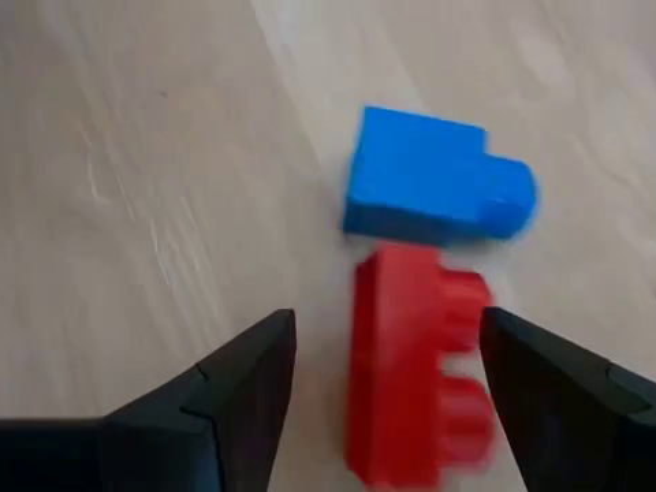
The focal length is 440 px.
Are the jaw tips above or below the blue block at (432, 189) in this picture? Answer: below
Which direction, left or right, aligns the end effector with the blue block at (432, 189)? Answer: right
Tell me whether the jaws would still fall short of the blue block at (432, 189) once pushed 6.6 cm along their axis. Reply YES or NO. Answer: NO
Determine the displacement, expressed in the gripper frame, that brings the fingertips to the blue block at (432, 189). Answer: right: 1.4 cm, up: 2.7 cm and forward: 3.0 cm
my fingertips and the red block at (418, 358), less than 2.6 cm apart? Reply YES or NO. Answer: YES
